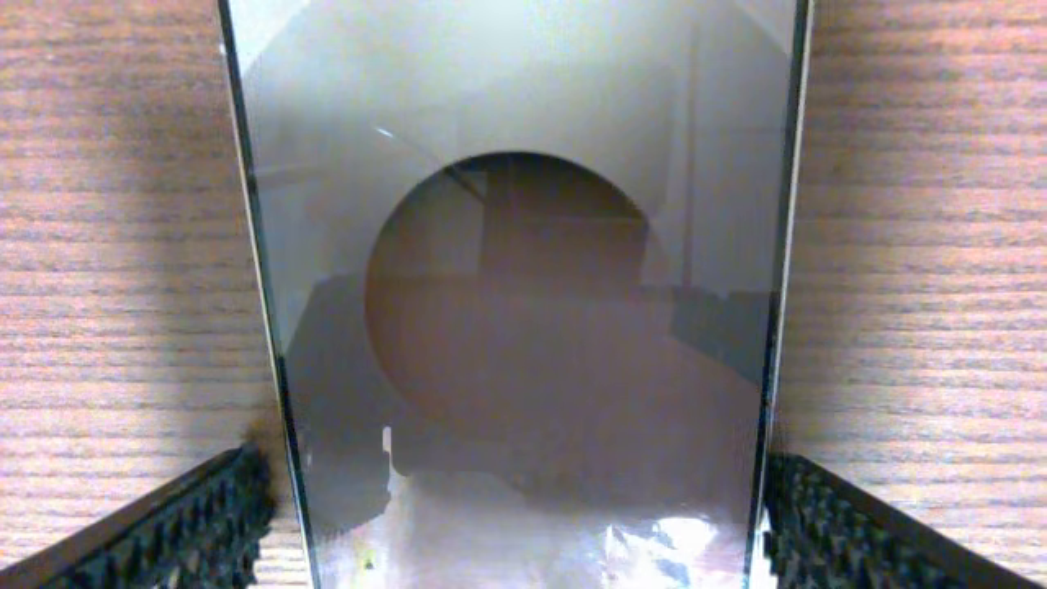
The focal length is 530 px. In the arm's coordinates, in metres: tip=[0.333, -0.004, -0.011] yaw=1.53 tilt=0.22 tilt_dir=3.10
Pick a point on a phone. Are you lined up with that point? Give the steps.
Phone: at (524, 329)
Spot straight below the gripper: (521, 483)
Gap right in the picture ≈ 0.000 m
Gap up in the picture ≈ 0.029 m
Picture right, in the arm's axes = (cos(yaw), sin(yaw)) = (cos(1.53), sin(1.53)) = (0.041, 0.999)
Picture up, in the arm's axes = (-sin(yaw), cos(yaw)) = (-0.999, 0.041)
Move = gap right × picture right + gap up × picture up = 0.000 × (0.041, 0.999) + 0.029 × (-0.999, 0.041) = (-0.029, 0.001) m
New position = tip + move = (0.333, -0.004) + (-0.029, 0.001) = (0.304, -0.003) m
Distance to move = √((-0.029)² + 0.001²) = 0.029 m
Lined up (within 0.02 m)? 0.029 ≥ 0.02, so no
